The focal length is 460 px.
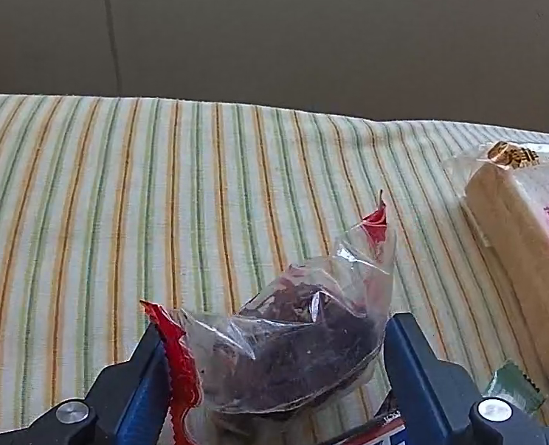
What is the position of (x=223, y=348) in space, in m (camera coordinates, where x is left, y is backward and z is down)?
(0.012, -0.101, 0.029)

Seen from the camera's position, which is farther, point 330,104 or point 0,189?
point 330,104

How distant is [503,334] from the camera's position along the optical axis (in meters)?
0.166

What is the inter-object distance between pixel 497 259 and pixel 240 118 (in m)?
0.136

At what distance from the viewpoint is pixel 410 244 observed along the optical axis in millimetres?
185

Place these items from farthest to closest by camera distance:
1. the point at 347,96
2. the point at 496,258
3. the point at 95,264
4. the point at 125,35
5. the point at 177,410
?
1. the point at 347,96
2. the point at 125,35
3. the point at 496,258
4. the point at 95,264
5. the point at 177,410

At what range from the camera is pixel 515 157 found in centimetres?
18.2

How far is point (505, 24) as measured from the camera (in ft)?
1.876

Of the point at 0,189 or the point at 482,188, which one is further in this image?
the point at 482,188

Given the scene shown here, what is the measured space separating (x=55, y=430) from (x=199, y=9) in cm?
50.9

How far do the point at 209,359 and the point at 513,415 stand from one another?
0.219 ft

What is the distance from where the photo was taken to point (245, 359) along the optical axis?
0.100 metres

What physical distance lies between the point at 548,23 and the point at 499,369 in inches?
26.18

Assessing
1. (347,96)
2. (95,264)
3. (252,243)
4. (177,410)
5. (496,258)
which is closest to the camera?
(177,410)

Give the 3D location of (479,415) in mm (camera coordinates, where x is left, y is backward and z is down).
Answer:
(-38, -74, 37)

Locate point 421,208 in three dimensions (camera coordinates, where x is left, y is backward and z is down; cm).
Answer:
(-6.7, -20.1, -0.6)

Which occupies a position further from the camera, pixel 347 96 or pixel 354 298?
pixel 347 96

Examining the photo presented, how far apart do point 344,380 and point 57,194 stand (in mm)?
122

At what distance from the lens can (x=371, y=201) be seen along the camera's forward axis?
0.196 m

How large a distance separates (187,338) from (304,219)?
88 millimetres

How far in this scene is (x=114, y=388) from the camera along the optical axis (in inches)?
3.40

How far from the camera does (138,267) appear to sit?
14.8 cm

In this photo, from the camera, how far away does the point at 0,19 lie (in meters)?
0.440
